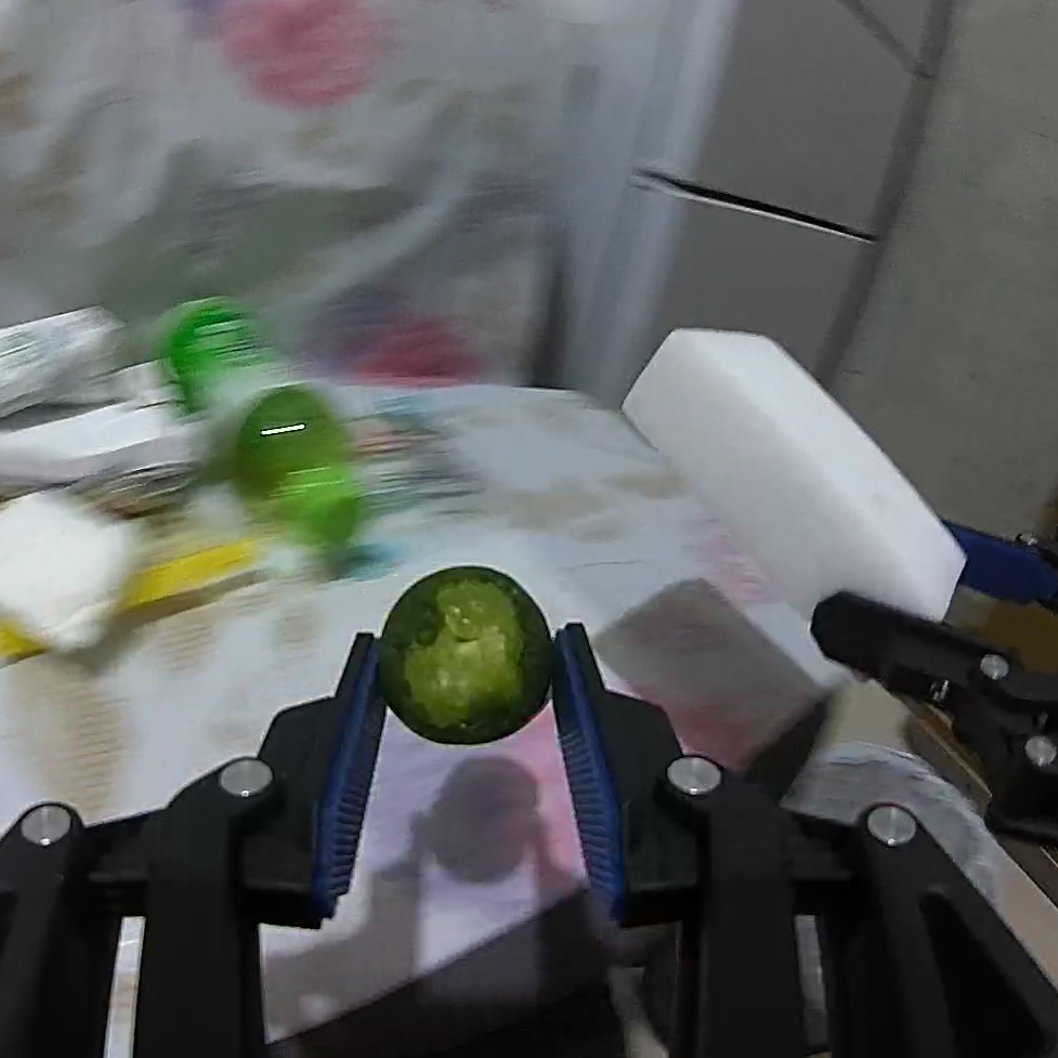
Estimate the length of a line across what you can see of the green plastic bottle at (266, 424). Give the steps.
Actual span ≈ 5.1 cm
Edge pixels: (222, 453), (317, 392)
Span in the image = √((317 − 222)² + (453 − 392)²) = 113 px
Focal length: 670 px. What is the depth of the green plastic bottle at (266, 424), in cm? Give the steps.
Depth = focal length × actual span / span in the image = 670 × 5.1 / 113 = 30.2 cm
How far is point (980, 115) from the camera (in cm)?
63.9
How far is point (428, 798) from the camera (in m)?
0.196
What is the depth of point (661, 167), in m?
0.522
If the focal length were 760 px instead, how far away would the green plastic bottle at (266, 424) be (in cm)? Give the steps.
Depth = focal length × actual span / span in the image = 760 × 5.1 / 113 = 34.3 cm
